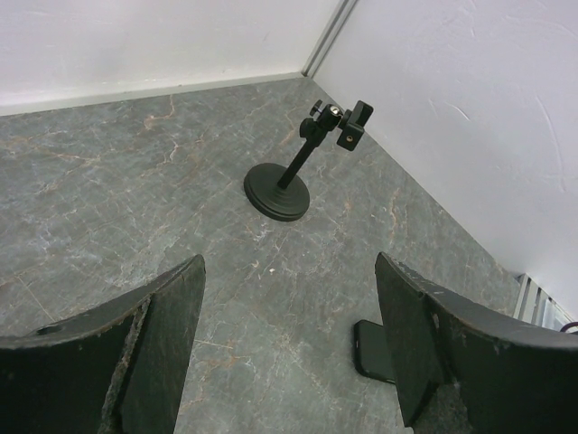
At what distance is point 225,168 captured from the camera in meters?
0.56

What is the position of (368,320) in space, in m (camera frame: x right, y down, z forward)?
(0.104, 0.143, 0.496)

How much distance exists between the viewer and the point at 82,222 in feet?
1.31

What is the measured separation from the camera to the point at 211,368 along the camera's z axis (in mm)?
370

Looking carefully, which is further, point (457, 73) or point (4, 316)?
point (457, 73)

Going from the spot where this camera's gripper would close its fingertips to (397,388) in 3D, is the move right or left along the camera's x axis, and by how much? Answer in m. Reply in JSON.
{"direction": "right", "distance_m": 0.037}

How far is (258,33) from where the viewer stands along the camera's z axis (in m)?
0.71

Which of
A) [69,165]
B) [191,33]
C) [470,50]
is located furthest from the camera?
[470,50]

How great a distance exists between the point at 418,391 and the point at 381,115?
84.4 cm

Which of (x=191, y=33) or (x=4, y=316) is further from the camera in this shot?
(x=191, y=33)

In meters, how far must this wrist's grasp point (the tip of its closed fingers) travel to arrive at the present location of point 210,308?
0.29

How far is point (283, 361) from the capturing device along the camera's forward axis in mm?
412

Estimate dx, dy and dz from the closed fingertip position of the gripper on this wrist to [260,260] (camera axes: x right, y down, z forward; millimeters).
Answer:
(-44, 39, 334)

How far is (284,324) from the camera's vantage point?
1.455 ft

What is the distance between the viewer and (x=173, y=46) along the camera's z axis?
22.85 inches

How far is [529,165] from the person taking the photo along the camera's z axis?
2.358 feet

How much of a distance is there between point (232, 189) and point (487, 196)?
1.905ft

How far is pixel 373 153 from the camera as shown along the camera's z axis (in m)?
0.82

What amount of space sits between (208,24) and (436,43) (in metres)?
0.47

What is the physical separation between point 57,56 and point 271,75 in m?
0.46

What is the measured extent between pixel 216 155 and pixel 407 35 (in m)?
0.52

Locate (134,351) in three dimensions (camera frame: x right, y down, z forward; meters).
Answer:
(-0.038, 0.031, 0.083)

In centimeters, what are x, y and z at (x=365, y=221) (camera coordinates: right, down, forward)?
(13.0, 0.5, 64.8)

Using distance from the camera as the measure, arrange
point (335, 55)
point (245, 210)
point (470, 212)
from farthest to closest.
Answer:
point (335, 55), point (470, 212), point (245, 210)

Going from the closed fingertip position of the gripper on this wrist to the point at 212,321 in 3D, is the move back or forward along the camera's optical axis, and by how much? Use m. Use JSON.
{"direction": "forward", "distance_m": 0.253}

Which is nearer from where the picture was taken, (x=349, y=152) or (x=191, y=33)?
(x=191, y=33)

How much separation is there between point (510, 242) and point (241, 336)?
2.226ft
